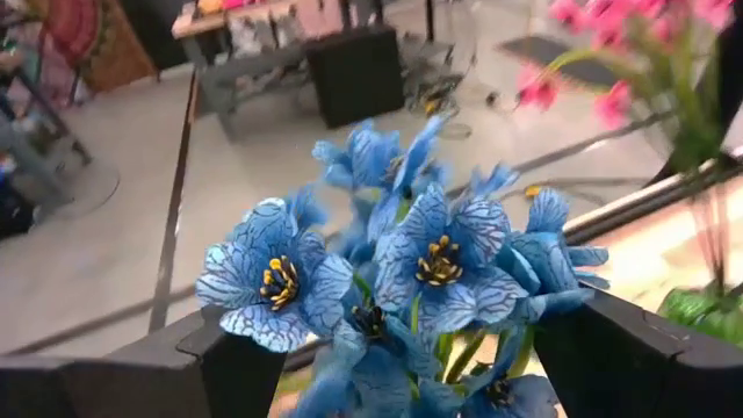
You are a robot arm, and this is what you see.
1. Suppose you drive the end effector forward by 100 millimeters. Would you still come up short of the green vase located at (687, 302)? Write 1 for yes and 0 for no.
1
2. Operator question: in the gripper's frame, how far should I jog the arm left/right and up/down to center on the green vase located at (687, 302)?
Go 11.3 inches to the right and 5.8 inches down.
